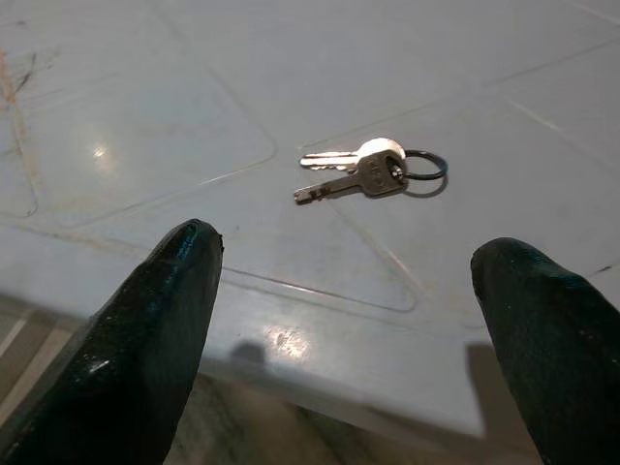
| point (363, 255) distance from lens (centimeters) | 15.8 |
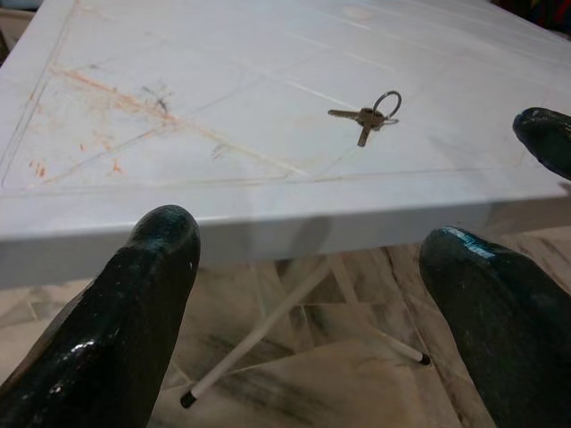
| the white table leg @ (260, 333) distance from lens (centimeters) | 79.9 |
